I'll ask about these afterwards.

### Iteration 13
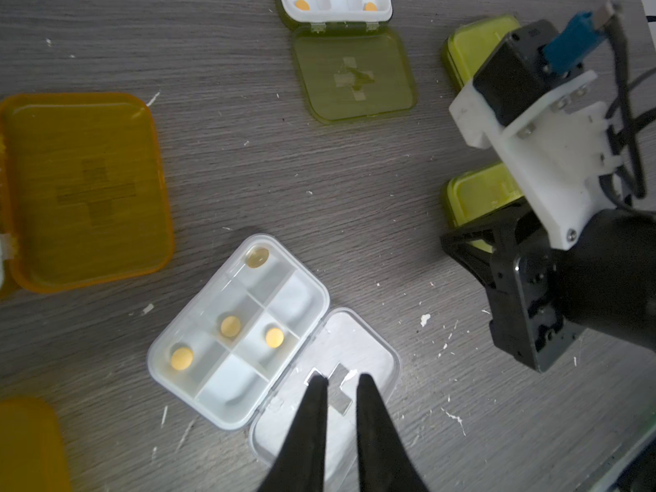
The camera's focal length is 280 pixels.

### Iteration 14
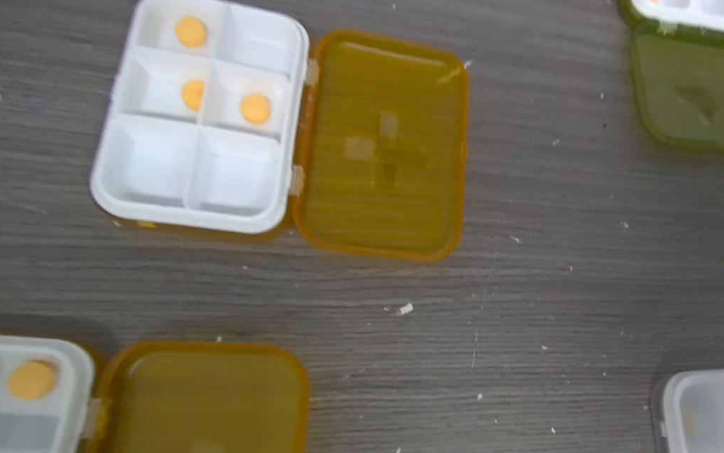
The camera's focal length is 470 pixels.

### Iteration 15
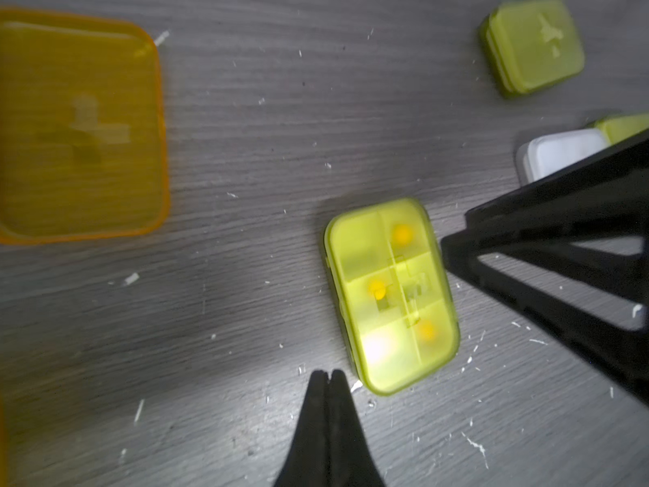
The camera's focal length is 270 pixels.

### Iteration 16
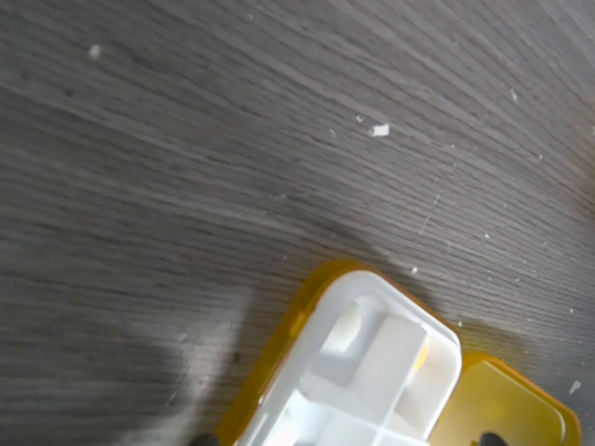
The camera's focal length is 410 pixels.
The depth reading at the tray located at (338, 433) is 11 centimeters.
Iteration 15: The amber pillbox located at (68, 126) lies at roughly 12 centimeters from the camera.
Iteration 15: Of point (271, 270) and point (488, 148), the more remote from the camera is point (488, 148).
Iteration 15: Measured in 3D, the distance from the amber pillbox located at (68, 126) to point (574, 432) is 39 centimeters.
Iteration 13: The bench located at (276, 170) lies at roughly 19 centimeters from the camera.
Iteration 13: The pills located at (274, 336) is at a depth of 18 centimeters.
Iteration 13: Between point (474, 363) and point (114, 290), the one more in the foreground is point (114, 290).
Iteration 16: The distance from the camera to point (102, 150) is 9 centimeters.
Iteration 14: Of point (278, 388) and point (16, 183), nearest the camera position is point (278, 388).
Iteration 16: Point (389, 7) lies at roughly 11 centimeters from the camera.
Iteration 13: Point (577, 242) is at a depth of 12 centimeters.
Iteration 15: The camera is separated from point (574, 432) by 22 centimeters.
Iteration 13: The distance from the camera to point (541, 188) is 12 centimeters.
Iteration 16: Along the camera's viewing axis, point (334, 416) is 12 centimeters out.
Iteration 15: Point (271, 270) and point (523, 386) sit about 21 centimeters from each other.
